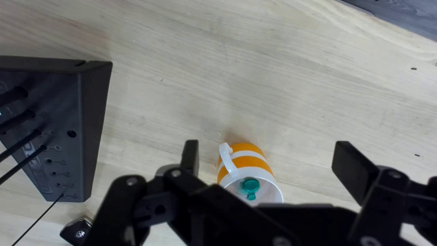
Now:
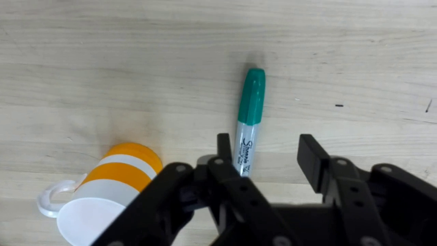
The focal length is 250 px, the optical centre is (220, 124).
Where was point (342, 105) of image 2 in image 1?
[419, 155]
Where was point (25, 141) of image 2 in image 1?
[181, 126]
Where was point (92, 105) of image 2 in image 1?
[252, 112]
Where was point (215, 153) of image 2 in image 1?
[320, 170]
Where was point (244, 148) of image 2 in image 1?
hidden
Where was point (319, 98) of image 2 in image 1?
[407, 147]
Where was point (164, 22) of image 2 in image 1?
[335, 71]
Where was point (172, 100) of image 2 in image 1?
[312, 123]
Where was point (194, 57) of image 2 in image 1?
[342, 99]
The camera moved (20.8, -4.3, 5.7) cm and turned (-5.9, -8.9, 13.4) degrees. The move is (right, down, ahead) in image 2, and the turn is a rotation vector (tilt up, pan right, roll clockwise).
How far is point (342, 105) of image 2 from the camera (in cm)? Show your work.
Same point in image 1: (419, 155)
Lens distortion: small
Corrected for the turn = (419, 155) rotated by (5.9, 8.9, -13.4) degrees = (491, 73)
Disparity in x = 491 − 342 = 149 px
Pixels from centre = 491 − 220 = 271 px
Depth = (focal length × move right − pixels from centre × move ahead) / disparity = (250 × 20.8 − 271 × 5.7) / 149 = (5200 − 1544.7) / 149 = 3655.3 / 149 = 24.5 cm
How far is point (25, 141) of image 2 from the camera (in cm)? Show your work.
Same point in image 1: (181, 126)
Lens distortion: small
Corrected for the turn = (181, 126) rotated by (5.9, 8.9, -13.4) degrees = (218, 105)
Disparity in x = 218 − 25 = 193 px
Pixels from centre = 218 − 220 = -2 px
Depth = (focal length × move right − pixels from centre × move ahead) / disparity = (250 × 20.8 − (-2) × 5.7) / 193 = (5200 − (-11.4)) / 193 = 5211.4 / 193 = 27.0 cm
